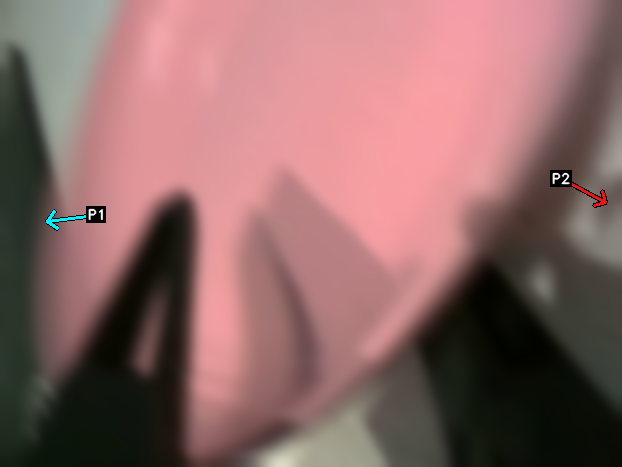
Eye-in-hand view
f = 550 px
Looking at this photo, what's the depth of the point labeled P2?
4.2 in
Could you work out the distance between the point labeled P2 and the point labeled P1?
11.0 in
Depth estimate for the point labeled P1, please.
11.7 in
